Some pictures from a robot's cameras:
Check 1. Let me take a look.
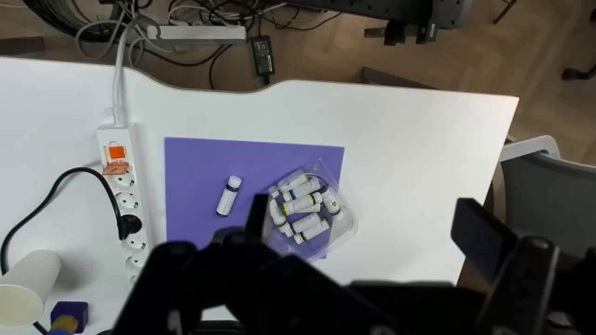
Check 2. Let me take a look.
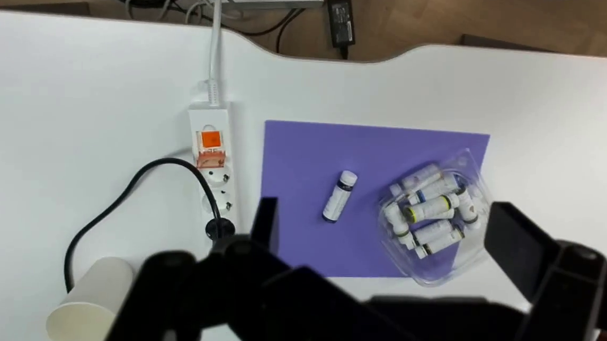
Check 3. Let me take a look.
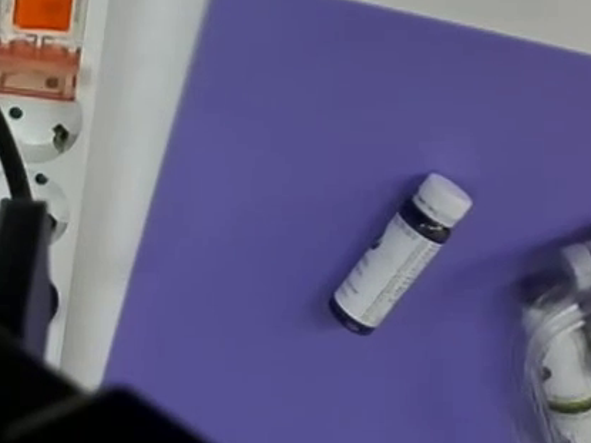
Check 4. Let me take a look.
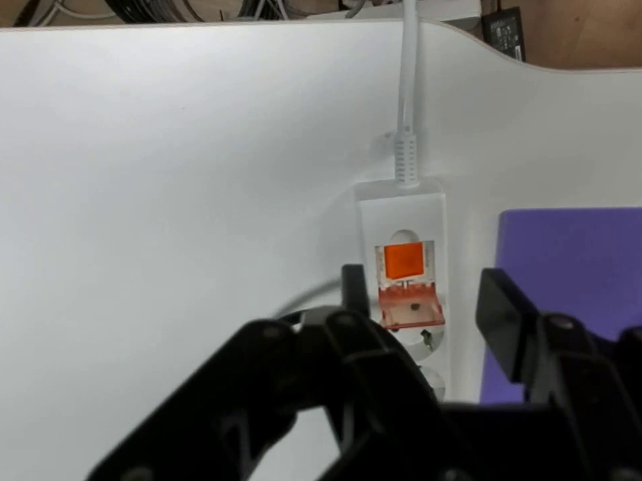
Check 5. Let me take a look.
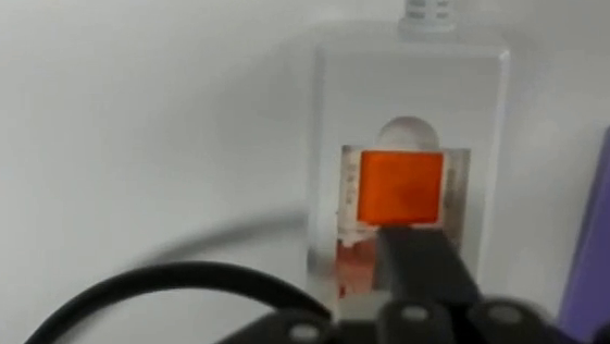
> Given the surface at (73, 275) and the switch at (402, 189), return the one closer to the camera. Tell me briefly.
Looks like the switch at (402, 189).
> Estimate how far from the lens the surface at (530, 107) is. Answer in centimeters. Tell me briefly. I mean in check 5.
Around 24.4cm.
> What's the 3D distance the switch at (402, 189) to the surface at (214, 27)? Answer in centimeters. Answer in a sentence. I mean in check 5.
The distance is about 7.4cm.
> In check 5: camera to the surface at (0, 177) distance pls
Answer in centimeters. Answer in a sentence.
It's roughly 24.9cm from the lens.
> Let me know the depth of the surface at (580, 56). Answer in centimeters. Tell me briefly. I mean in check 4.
98.7cm.
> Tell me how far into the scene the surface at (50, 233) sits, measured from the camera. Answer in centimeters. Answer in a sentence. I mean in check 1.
It's 60.7cm away.
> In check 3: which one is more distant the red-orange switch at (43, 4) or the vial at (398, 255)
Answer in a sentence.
The more distant is the vial.
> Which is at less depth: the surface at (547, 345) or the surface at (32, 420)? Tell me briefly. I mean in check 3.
The surface at (32, 420), it seems.
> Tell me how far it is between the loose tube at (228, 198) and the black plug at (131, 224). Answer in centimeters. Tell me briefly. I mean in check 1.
About 17.1cm apart.
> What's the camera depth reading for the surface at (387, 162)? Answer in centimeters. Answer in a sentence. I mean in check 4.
I'd estimate 29.4cm.
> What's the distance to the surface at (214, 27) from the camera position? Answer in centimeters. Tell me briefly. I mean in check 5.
Close to 23.5cm.
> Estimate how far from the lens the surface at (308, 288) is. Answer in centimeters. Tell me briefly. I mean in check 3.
About 50.6cm from the camera.
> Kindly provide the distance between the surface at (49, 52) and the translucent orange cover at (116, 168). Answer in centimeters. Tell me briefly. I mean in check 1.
Roughly 98.9cm.
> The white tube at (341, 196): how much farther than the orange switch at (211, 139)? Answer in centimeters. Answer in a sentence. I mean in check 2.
I'd say 7.3cm.
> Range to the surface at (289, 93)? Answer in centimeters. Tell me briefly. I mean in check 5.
Depth: 24.1cm.
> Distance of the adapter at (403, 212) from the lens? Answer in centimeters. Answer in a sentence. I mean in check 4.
I'd estimate 26.8cm.
